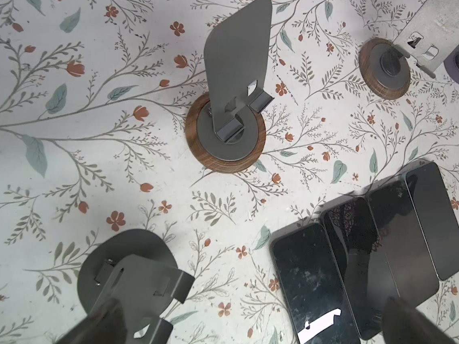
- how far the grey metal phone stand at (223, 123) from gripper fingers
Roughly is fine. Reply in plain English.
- The grey metal phone stand at (223, 123) lies roughly 174 mm from the fingertips.
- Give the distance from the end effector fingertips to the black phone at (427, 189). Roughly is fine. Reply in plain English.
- The gap between the jaw tips and the black phone at (427, 189) is about 382 mm.
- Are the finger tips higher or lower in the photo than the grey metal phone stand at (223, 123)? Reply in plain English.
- In the photo, the finger tips appear lower than the grey metal phone stand at (223, 123).
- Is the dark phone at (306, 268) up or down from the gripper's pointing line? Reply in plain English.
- For pointing at the dark phone at (306, 268), the required vertical shift in the gripper frame is down.
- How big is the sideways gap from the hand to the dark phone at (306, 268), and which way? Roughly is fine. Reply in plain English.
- Taken left-right from the claw, the dark phone at (306, 268) is located 57 mm right.
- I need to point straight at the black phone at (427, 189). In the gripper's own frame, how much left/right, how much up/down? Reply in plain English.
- Aligning the claw with the black phone at (427, 189) in the tool frame takes 248 mm right and 123 mm down.
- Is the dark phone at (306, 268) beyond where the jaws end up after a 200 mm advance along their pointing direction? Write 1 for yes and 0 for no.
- 0
